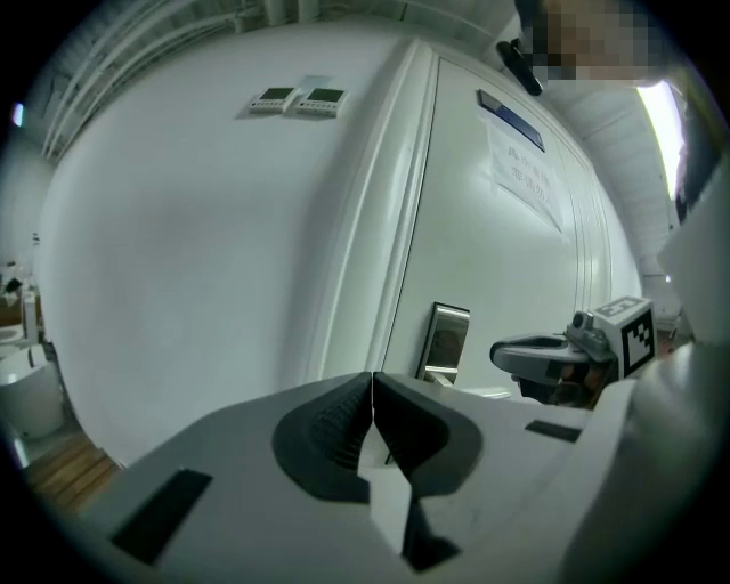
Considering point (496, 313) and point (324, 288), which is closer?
point (324, 288)

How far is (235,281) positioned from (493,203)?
512 mm

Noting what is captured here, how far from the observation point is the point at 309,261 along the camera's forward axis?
237 mm

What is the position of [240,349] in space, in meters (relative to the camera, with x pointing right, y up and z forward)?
(-0.201, -0.094, 0.229)

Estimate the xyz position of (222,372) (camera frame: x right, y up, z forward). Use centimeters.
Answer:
(-24.2, -13.9, 22.3)

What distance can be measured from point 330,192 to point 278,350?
0.830 ft

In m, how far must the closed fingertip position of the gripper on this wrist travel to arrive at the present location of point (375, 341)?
0.141

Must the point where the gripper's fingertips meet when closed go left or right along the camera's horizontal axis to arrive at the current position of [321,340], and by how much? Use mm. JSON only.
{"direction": "left", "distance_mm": 69}

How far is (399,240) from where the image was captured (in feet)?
0.846

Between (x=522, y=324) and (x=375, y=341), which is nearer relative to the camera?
(x=375, y=341)

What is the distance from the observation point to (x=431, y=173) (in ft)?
0.908

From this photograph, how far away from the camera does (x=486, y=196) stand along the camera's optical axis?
0.970 feet

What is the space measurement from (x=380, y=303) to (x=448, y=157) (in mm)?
332

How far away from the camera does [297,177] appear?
0.800ft

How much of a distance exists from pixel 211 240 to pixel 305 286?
19.6 cm

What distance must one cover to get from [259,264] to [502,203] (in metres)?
0.496

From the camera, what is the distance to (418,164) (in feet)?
0.879

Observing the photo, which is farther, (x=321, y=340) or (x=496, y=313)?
(x=496, y=313)

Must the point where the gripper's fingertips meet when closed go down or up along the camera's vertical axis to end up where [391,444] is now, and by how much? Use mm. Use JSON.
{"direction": "down", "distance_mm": 40}

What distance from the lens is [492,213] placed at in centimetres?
29.6

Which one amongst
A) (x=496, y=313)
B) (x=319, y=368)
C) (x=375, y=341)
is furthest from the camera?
(x=496, y=313)

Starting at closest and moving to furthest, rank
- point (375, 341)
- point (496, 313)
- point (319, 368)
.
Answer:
point (319, 368), point (375, 341), point (496, 313)

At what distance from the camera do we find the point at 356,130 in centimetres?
24.7

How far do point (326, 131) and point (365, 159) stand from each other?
117 millimetres

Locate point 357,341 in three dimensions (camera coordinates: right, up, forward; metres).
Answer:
(-0.013, -0.073, 0.237)

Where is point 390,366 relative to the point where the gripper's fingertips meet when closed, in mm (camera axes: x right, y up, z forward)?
(29, -68, 148)

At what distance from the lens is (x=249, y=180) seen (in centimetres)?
23.8
